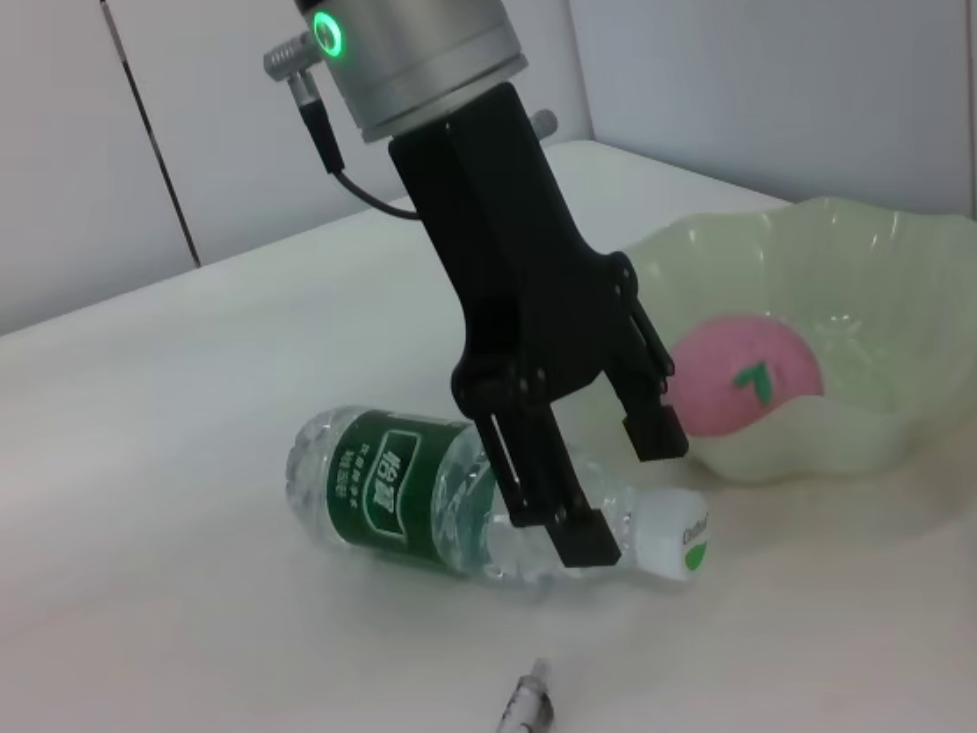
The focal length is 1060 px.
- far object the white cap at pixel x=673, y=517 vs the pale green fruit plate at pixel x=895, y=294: pale green fruit plate
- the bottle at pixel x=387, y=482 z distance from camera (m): 0.425
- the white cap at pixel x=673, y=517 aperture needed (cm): 2.7
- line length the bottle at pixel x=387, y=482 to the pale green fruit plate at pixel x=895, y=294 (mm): 275
